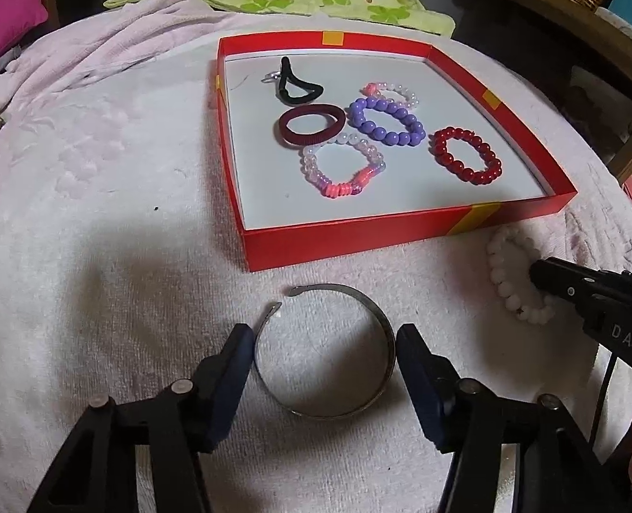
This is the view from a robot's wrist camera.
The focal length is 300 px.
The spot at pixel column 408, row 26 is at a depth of 461 mm.
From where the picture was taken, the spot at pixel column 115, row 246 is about 139 mm away.
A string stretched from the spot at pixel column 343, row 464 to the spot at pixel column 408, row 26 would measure 707 mm.
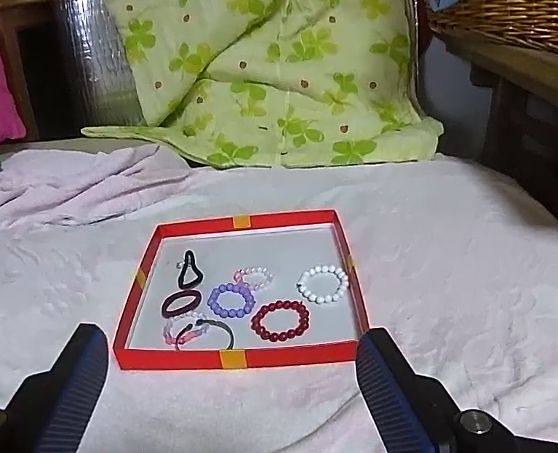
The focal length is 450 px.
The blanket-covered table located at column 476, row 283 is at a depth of 536 mm.
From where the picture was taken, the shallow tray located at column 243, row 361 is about 431 mm away.
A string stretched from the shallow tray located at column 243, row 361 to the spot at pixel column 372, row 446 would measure 154 mm.
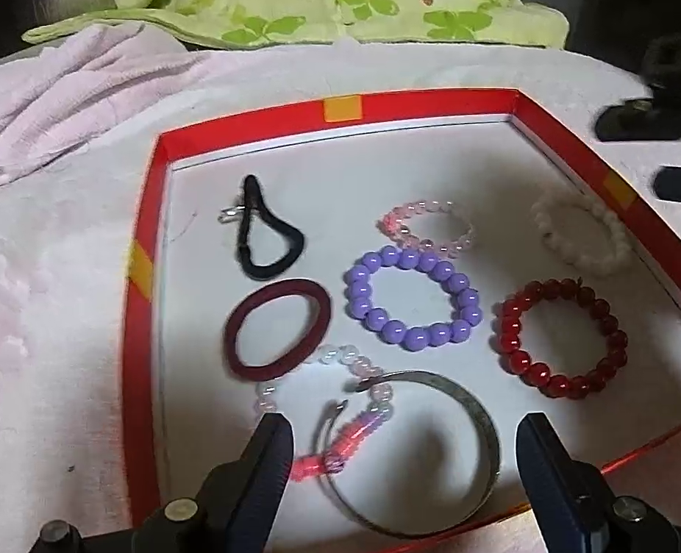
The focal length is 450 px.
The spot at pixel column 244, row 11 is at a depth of 561 mm.
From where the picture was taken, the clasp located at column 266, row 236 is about 232 mm away.
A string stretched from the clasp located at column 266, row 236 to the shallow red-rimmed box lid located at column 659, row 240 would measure 215 mm.
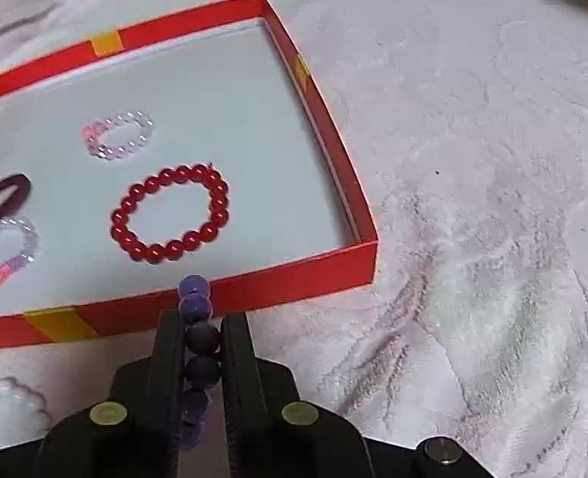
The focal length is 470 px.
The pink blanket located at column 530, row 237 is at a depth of 213 mm.
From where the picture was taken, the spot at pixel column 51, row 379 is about 184 mm away.
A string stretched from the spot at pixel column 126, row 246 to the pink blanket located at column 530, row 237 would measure 204 mm.
